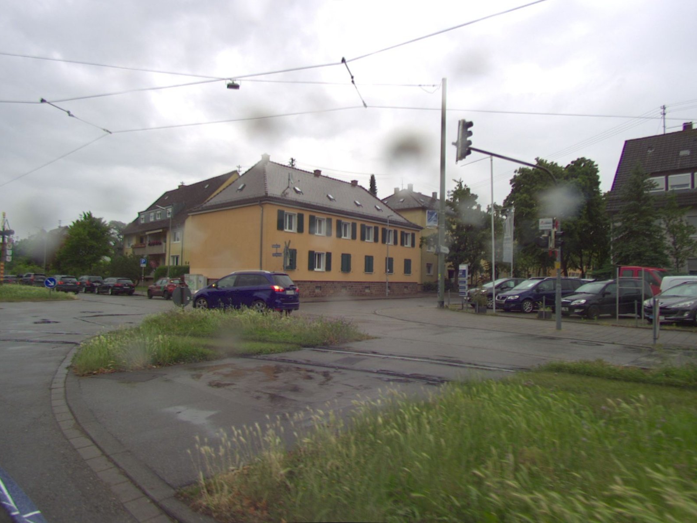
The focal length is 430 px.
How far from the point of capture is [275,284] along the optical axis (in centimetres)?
1532

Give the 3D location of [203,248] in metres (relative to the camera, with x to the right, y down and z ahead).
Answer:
(-11.87, -1.02, 35.18)

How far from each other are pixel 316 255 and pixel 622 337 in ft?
78.6

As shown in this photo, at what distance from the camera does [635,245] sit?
89.9 feet

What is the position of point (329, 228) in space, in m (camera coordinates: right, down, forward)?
(-1.53, -2.58, 34.63)

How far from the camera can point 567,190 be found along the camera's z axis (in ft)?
106

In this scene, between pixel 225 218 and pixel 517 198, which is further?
pixel 517 198

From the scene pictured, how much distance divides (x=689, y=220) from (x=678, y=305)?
20.0 meters

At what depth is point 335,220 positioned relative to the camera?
3529cm

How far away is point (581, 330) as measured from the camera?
1406cm

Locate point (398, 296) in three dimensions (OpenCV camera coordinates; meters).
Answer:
(4.81, 3.21, 41.72)

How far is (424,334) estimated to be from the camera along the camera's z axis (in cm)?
1186

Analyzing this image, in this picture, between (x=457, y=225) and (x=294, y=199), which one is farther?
(x=457, y=225)

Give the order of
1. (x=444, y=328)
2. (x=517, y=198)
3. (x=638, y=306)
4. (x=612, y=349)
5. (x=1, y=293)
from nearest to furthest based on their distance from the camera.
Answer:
1. (x=612, y=349)
2. (x=444, y=328)
3. (x=638, y=306)
4. (x=1, y=293)
5. (x=517, y=198)

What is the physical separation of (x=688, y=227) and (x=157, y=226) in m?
49.1

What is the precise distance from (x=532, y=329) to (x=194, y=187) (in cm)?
5003

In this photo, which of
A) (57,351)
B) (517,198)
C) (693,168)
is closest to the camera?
(57,351)

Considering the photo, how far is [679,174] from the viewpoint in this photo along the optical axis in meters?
31.2

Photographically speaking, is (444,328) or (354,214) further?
(354,214)

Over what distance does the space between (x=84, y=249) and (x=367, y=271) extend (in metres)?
39.4

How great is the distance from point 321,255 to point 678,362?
940 inches

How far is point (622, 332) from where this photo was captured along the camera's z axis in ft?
45.4

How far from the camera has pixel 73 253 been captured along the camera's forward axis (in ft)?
177
